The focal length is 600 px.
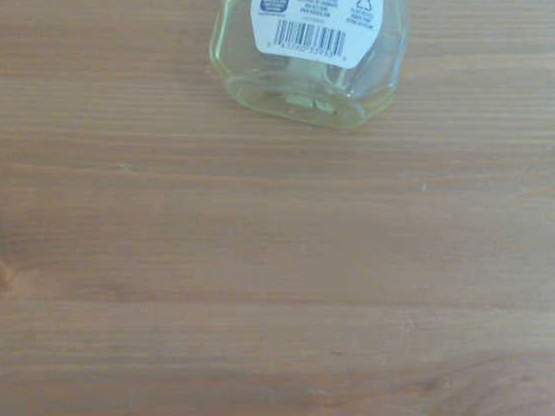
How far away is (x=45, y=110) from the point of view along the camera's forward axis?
0.855ft

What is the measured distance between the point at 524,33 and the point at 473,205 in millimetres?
81

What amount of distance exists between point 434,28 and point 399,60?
39 mm

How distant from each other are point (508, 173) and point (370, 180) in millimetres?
57

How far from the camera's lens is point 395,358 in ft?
0.781

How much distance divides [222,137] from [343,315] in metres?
0.090

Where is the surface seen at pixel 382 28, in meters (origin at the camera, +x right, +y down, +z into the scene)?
(0.040, -0.069, 0.232)

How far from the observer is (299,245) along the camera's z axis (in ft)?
0.813

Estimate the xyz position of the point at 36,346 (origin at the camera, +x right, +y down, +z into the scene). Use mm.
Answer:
(-94, 54, 242)

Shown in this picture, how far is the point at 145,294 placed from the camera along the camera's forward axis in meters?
0.245

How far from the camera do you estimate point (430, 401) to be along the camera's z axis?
0.770 feet

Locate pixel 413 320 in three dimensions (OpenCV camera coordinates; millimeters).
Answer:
(54, 45, 241)

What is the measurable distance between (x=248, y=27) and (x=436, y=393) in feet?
0.521

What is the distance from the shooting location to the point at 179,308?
0.800ft

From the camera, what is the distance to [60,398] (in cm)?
23.8

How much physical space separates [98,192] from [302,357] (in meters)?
0.108

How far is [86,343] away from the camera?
242 mm

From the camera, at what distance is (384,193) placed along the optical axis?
0.824 feet
